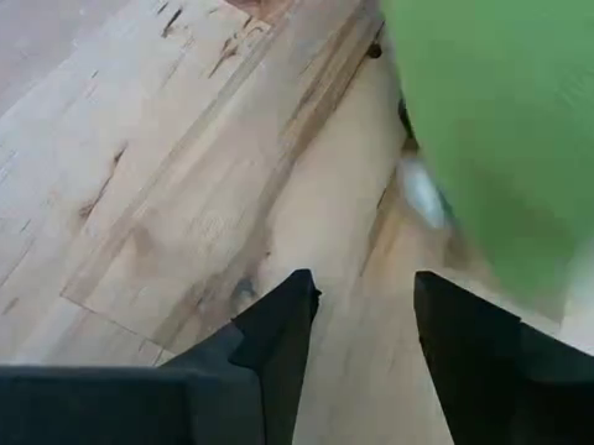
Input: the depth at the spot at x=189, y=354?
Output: Roughly 2.6 in.
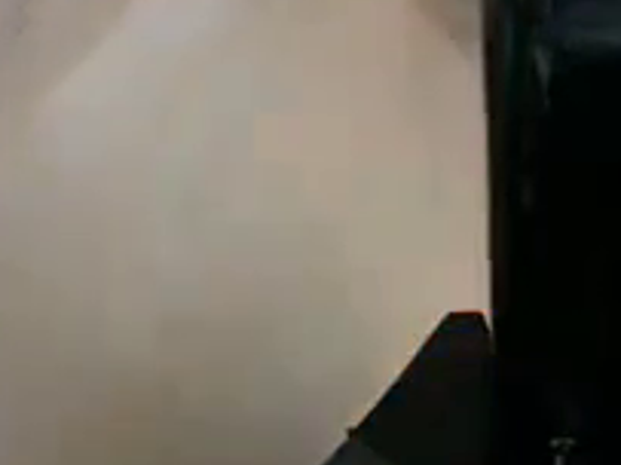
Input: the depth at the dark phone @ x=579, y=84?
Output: Roughly 2.3 in.
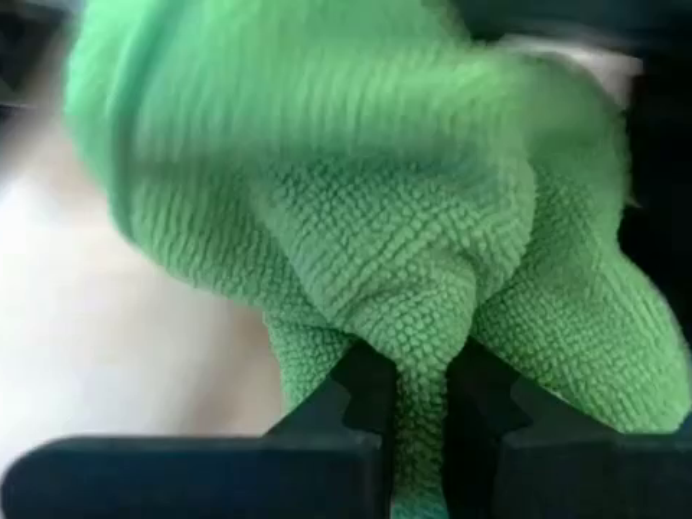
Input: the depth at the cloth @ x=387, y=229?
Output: Roughly 3.2 in.
